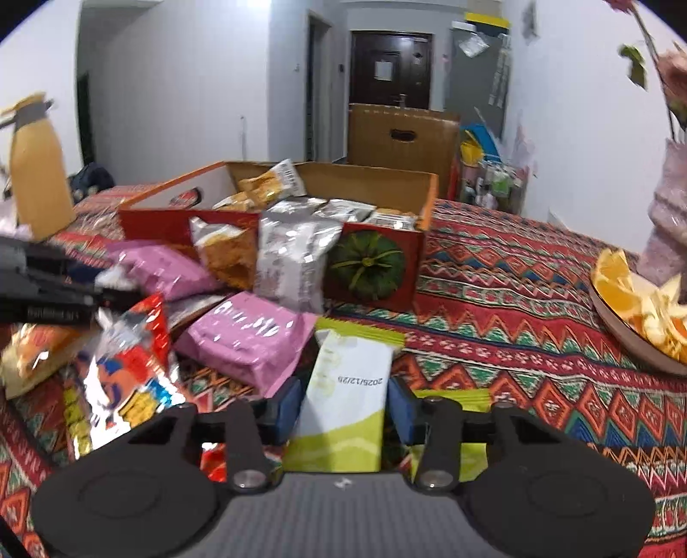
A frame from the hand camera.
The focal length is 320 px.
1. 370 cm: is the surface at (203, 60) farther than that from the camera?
No.
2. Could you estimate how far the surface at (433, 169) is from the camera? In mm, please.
998 mm.
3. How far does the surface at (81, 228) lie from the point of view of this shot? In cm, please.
43.3 cm.
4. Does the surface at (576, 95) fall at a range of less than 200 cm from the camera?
Yes.
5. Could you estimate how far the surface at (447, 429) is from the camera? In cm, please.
7.6 cm.
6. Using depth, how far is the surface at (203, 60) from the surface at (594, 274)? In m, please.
3.329 m.
